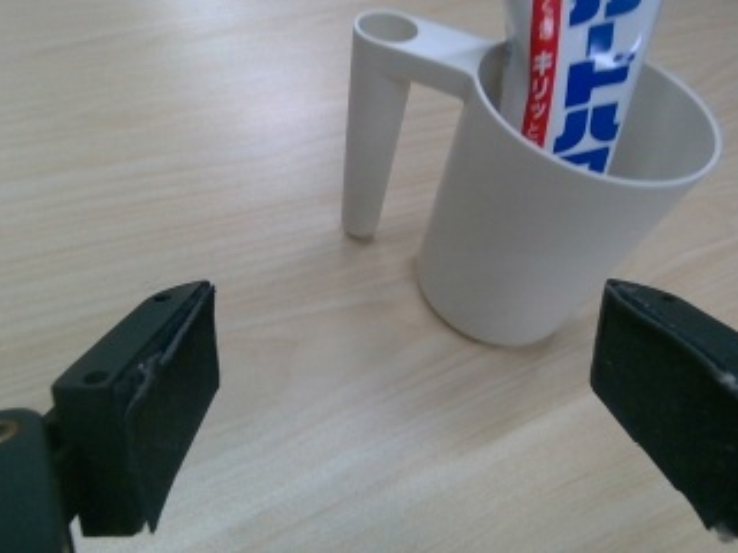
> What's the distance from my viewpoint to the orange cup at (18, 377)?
I can't answer that: there isn't an orange cup in the photo.
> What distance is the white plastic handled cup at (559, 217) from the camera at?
146 mm
